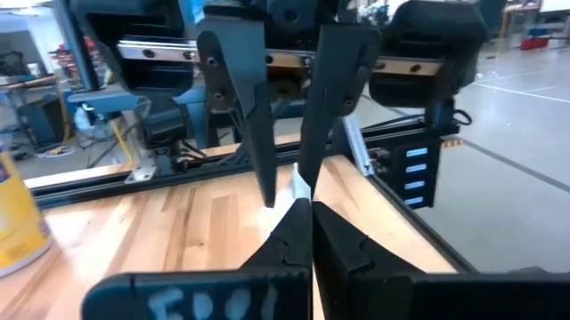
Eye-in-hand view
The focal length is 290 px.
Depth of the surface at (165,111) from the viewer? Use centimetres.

The camera is 53 centimetres from the surface at (165,111).

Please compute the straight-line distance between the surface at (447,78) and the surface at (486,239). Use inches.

Just about 64 inches.

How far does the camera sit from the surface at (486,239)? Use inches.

Roughly 56 inches.

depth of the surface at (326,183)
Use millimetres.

That's 512 millimetres.

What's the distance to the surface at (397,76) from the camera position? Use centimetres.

Around 18 centimetres.

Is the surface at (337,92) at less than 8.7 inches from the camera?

yes

